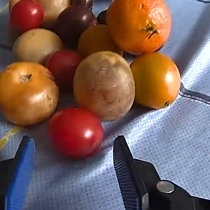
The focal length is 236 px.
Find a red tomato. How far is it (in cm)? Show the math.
Location: (75, 133)
Endpoints: (50, 138), (102, 128)
Apparent size = √((102 - 50)² + (138 - 128)²) = 53 px
True size ≈ 3.0 cm
Distance = focal length · true size / apparent size = 236 · 3.0 / 53 = 13.4 cm
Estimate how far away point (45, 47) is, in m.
0.190
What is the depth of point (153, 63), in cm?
14.5
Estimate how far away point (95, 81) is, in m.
0.136
